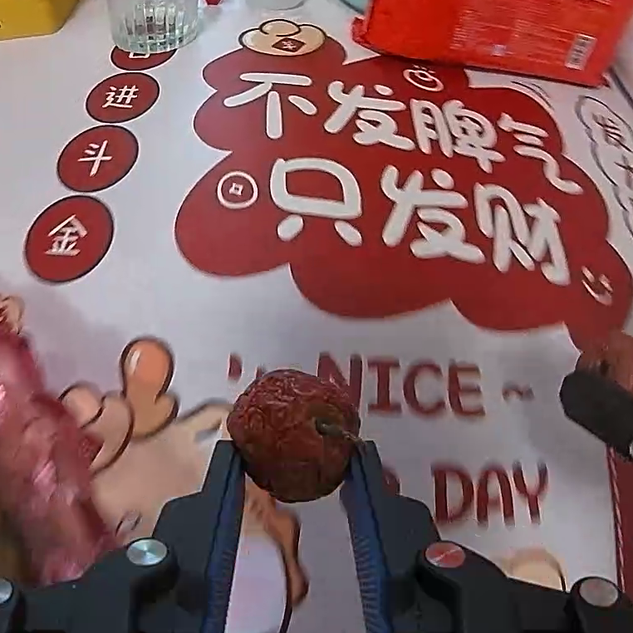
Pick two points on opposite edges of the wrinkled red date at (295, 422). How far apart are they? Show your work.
Physical span ≈ 3.0 cm
Endpoints: (268, 494), (314, 375)
Span in the image = √((314 - 268)² + (494 - 375)²) = 128 px
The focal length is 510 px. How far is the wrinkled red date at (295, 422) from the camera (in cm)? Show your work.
Distance = focal length × physical span / span in the image = 510 × 3.0 / 128 = 12.0 cm
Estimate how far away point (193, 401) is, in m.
0.25
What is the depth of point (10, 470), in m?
0.19
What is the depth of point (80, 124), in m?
0.33
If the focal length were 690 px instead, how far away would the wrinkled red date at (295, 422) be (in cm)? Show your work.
Distance = focal length × physical span / span in the image = 690 × 3.0 / 128 = 16.2 cm
